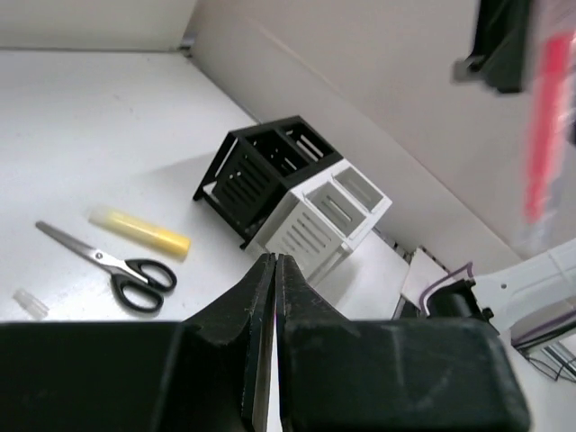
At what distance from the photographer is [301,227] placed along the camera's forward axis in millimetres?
448

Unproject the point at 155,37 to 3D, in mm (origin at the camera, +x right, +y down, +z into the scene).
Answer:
(-285, -386, 733)

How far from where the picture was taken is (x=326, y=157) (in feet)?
1.784

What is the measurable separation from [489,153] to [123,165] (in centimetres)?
64.4

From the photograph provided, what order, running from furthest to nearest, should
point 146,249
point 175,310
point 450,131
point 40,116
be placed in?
point 450,131, point 40,116, point 146,249, point 175,310

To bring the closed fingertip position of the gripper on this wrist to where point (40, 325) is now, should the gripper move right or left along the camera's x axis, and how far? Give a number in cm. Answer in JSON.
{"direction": "left", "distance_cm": 1.9}

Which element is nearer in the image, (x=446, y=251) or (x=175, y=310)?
(x=175, y=310)

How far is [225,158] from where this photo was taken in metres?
0.481

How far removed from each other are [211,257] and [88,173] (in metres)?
0.190

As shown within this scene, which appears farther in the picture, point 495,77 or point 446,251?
point 446,251

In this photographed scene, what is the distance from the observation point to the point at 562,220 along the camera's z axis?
0.636 metres

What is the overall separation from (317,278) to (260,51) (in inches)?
22.68

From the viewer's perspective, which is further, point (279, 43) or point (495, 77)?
point (279, 43)

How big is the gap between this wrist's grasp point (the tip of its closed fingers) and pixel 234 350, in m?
0.105

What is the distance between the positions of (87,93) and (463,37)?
640 mm

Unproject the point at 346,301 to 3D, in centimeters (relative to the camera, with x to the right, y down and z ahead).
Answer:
(8.8, 12.7, 55.3)

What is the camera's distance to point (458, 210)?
74.1cm

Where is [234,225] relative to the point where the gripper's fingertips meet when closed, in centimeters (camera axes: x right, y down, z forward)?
(-7.7, -1.0, 36.8)

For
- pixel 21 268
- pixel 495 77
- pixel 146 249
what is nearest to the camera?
pixel 495 77

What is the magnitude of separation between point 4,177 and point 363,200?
46.8cm

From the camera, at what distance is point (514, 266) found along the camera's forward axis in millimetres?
451

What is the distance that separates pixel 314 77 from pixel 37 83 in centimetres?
50.8

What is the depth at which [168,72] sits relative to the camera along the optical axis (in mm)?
715

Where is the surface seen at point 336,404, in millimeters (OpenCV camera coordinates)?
(4, 15, 30)

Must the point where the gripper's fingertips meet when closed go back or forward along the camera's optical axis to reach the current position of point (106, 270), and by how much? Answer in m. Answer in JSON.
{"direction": "forward", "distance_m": 0.227}

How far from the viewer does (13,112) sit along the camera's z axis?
446 millimetres

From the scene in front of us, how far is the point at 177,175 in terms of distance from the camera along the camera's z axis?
53.3 centimetres
